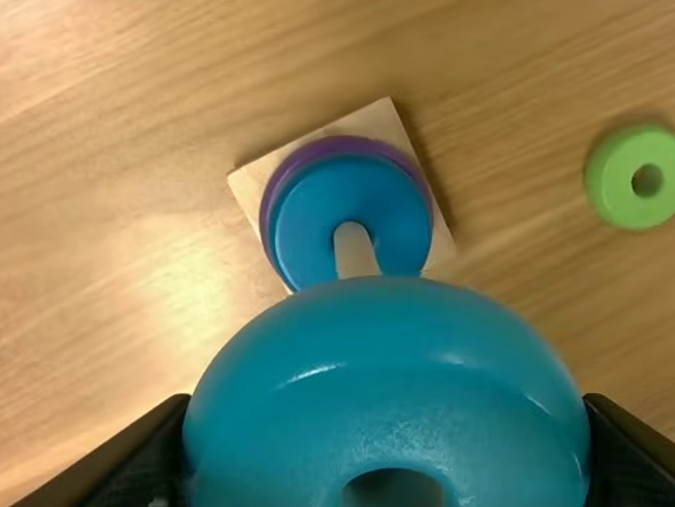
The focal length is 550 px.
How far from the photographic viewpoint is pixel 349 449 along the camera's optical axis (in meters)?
0.074

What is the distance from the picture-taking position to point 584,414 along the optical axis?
0.256ft

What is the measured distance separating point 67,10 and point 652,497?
281mm

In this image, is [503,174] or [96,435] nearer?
[503,174]

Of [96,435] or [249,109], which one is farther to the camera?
[96,435]

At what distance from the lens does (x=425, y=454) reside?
0.074 meters

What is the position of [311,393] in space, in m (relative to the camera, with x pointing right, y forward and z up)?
(-0.003, 0.073, -0.019)

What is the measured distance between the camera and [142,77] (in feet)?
0.845

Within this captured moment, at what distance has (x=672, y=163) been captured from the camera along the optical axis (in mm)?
256

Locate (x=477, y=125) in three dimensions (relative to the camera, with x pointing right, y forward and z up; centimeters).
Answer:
(7.0, 26.8, 6.4)

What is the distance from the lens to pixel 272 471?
0.250 feet

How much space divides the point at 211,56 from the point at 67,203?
10.1 cm

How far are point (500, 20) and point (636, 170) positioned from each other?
0.104 m

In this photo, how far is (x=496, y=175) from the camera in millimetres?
275

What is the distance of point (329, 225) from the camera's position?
0.219m

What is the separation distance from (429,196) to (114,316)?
174 mm

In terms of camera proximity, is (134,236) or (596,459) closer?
(596,459)
